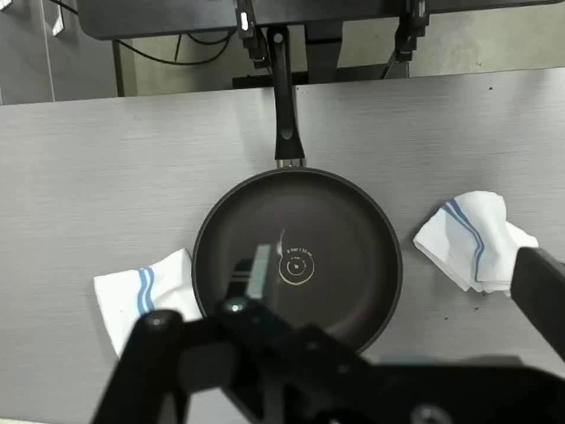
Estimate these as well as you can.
1. 39 inches — is the dark pan located at (x=312, y=241) closer than that to the camera?
yes
2. What distance is the grey counter located at (x=40, y=176) from the camera at?
~28.9 inches
3. Nearer to camera: the surface at (x=461, y=40), or the surface at (x=194, y=129)?
the surface at (x=194, y=129)
4. Along the viewing direction, how far away is the surface at (x=54, y=19)?
~49.5 inches
5. i need the depth for the surface at (x=272, y=95)
~26.6 inches
